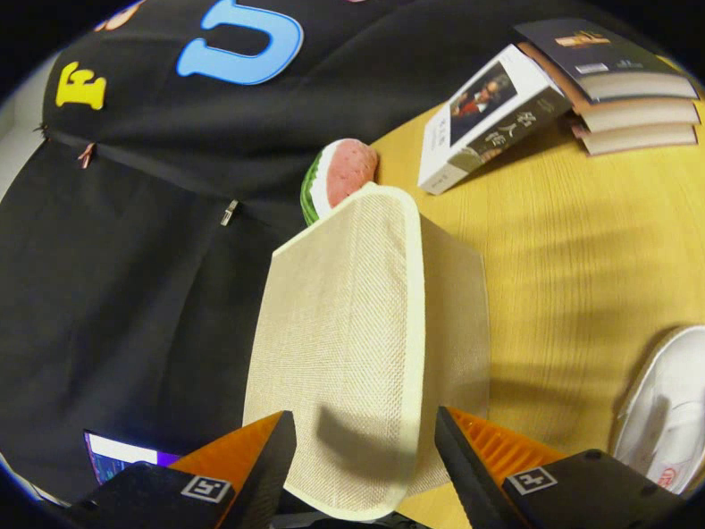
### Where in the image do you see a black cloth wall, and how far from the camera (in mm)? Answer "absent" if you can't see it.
(125, 302), 765 millimeters

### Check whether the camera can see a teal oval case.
No

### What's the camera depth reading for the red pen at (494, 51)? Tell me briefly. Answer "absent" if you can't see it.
absent

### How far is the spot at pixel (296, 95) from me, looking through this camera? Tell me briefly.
624 millimeters.

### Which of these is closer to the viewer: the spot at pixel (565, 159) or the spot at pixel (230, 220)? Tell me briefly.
The spot at pixel (565, 159), by the look of it.

